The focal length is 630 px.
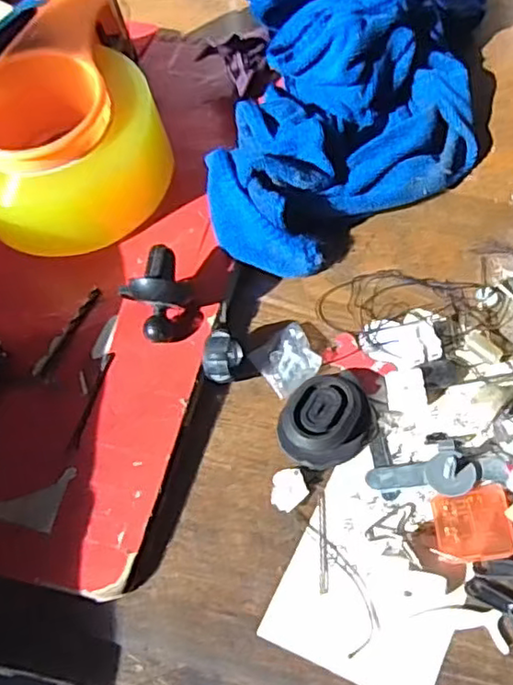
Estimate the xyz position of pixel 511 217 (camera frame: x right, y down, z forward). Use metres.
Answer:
(0.156, -0.075, 0.382)

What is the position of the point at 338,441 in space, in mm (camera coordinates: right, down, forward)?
(41, 50, 309)

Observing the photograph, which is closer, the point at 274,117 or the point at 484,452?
the point at 484,452

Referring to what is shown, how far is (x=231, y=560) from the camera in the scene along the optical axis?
11.71 inches

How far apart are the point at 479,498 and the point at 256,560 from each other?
112mm

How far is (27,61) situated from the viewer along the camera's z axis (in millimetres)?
388

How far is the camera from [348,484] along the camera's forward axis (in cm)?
31.1

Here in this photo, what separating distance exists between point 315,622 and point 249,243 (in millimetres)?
207

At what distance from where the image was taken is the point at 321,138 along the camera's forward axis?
373mm

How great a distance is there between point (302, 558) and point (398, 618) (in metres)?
0.053

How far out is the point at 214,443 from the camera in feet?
1.096

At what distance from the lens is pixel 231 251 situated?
1.219ft

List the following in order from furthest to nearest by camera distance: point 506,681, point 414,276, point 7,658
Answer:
point 414,276 > point 7,658 > point 506,681

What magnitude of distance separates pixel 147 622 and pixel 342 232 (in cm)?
23.8

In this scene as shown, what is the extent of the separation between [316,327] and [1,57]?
9.01 inches

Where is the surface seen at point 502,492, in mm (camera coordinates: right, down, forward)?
(120, 73, 292)

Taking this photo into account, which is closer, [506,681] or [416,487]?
[506,681]

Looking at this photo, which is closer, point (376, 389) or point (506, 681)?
point (506, 681)

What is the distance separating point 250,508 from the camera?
31.2cm

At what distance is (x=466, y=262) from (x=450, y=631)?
21.0 cm

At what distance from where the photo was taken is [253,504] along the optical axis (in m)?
0.313

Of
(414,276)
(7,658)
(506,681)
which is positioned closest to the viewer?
(506,681)

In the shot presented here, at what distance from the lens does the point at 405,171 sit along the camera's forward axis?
1.272 feet
